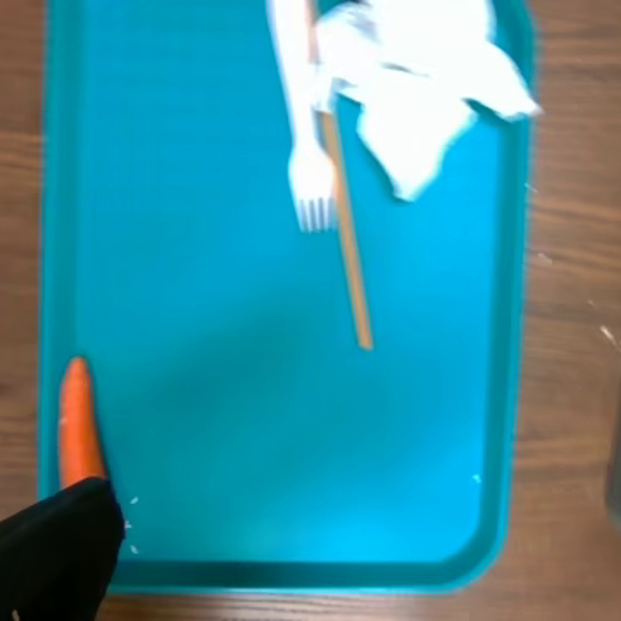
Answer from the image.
1. How far should the end effector advance along its axis to be level with the carrot in inches?
8.1
2. By how much, and which way, is the carrot off to the side of the gripper in inches? Positive means left.
+7.6
